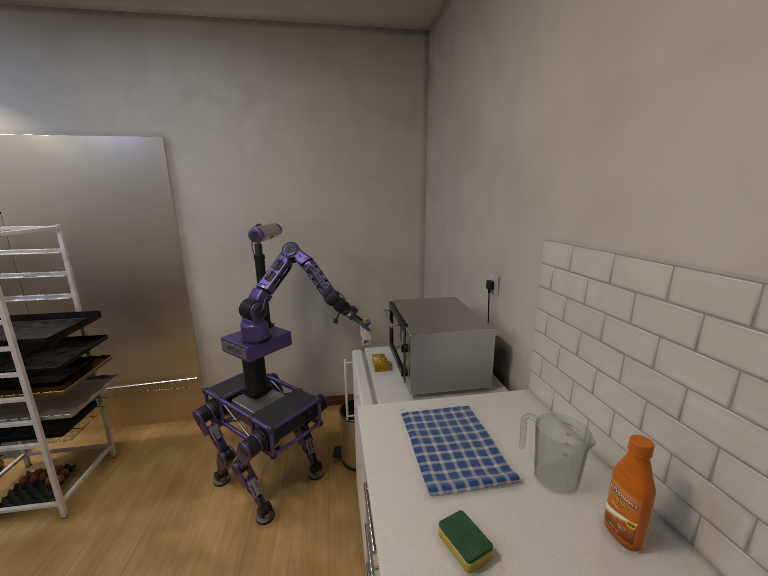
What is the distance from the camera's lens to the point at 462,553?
655 mm

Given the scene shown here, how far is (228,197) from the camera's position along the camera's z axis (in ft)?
7.460

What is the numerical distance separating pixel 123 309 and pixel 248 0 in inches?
78.88

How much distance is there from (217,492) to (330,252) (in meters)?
1.581

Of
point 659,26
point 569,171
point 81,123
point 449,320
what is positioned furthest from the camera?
point 81,123

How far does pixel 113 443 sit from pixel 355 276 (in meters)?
1.867

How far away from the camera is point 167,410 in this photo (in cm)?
254.2

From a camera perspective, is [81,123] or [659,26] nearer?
[659,26]

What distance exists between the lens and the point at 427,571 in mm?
655

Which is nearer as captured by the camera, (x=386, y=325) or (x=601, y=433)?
(x=601, y=433)

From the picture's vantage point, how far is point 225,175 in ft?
7.346

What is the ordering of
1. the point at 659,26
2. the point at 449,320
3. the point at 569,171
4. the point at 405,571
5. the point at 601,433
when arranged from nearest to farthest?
the point at 405,571, the point at 659,26, the point at 601,433, the point at 569,171, the point at 449,320

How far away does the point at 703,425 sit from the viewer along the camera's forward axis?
2.172ft

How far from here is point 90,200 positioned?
2.136m

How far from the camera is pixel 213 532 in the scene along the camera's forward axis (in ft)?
5.641

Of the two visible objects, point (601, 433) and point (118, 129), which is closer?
point (601, 433)

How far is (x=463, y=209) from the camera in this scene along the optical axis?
5.894 ft

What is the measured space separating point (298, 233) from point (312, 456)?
4.636 ft

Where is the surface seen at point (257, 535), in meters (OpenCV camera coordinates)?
(-0.615, 1.203, 1.702)

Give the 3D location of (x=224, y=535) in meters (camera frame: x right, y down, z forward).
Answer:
(-0.776, 1.204, 1.704)

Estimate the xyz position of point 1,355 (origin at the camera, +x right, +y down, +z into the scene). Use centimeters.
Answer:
(-197.7, 34.9, 181.0)

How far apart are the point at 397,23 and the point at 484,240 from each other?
5.047 ft

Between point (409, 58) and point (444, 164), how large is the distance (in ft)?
2.585
